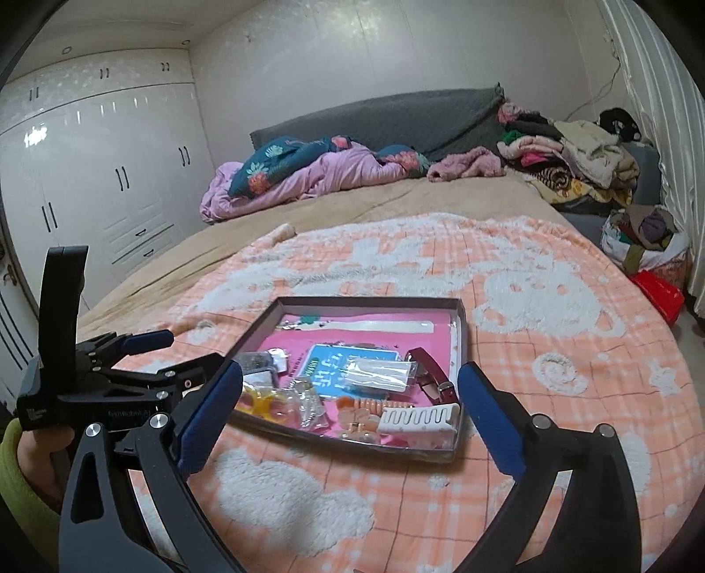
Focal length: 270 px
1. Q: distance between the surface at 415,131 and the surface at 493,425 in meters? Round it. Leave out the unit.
2.1
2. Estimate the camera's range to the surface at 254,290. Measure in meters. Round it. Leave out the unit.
0.6
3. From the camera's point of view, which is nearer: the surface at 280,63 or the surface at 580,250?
surface at 580,250
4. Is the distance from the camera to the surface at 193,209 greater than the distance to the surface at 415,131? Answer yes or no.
Yes
